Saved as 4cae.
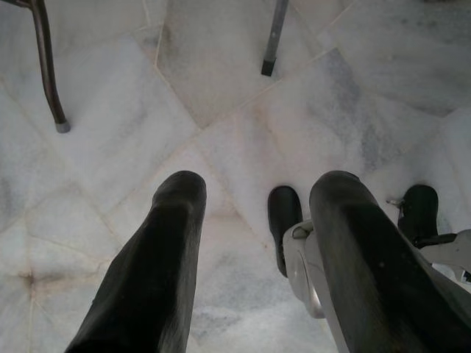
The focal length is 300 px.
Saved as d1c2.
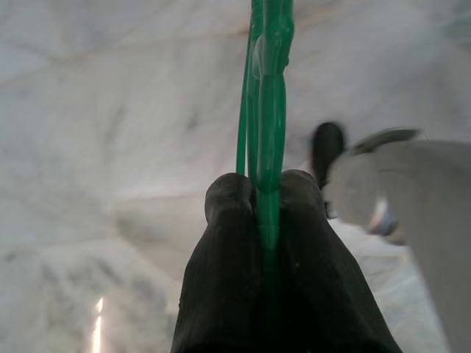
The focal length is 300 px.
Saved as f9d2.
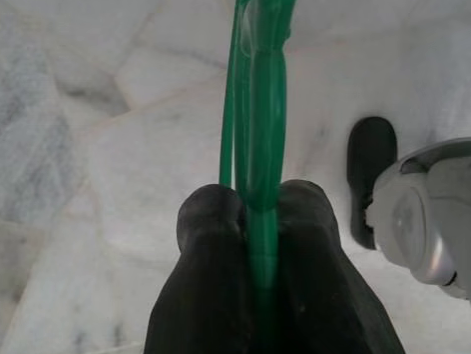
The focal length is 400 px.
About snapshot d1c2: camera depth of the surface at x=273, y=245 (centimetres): 7
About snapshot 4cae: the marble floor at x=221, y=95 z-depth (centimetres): 61
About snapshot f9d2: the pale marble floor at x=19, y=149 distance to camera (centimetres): 65
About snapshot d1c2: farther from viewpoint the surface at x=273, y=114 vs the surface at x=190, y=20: surface at x=190, y=20
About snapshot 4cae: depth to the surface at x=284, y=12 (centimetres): 51
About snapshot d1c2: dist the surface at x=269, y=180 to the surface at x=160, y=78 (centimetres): 58
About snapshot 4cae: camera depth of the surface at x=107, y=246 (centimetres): 63
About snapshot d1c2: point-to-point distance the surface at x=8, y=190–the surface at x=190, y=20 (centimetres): 60
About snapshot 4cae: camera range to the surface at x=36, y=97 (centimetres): 61
